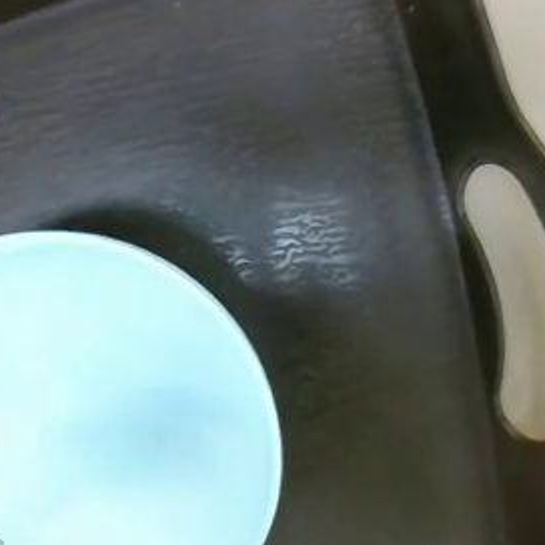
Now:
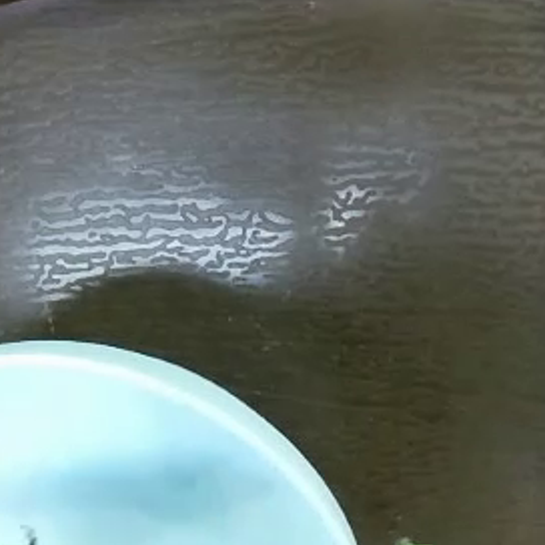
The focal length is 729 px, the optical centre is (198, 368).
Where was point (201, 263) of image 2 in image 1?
[128, 197]
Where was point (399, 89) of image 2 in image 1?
[248, 49]
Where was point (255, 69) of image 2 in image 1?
[145, 54]
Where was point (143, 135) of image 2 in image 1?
[74, 114]
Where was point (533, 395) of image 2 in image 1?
[397, 255]
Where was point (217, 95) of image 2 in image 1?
[122, 77]
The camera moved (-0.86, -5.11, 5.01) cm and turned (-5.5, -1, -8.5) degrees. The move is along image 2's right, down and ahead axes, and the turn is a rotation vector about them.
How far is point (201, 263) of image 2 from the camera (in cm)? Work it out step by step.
Match in image 1: (128, 197)
Lens distortion: small
With the camera's turn undone = (128, 197) rotated by (5.5, 1, 8.5) degrees = (171, 114)
Parallax in y = 114 - 263 = -149 px
Pixels from centre = 114 - 368 = -254 px
Depth = (focal length * move down - pixels from centre * move ahead) / parallax = (729 * (-5.11) - (-254) * 5.01) / (-149) = (-3725.19 - (-1272.54)) / (-149) = -2452.65 / (-149) = 16.5 cm
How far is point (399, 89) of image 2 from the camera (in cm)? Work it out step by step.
Match in image 1: (248, 49)
Lens distortion: too large to triangulate
Depth ≈ 14.2 cm
